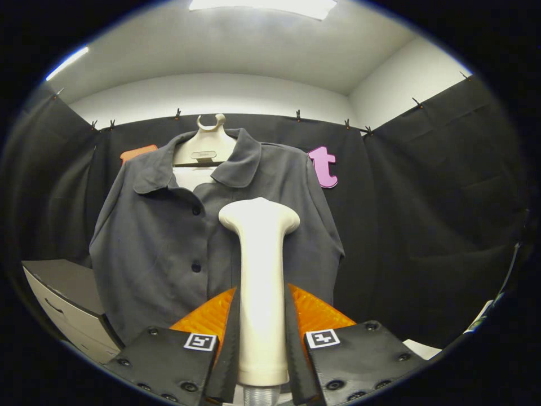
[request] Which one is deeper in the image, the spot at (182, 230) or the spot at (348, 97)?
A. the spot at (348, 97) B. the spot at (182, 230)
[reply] A
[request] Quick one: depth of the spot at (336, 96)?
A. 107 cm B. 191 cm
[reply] B
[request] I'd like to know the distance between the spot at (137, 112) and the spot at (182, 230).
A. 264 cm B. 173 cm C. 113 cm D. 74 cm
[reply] B
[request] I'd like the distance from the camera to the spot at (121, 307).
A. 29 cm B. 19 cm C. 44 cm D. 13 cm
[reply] B
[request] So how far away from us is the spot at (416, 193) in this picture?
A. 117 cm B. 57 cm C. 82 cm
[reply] C
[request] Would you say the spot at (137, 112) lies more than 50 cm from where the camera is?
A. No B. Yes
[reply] B
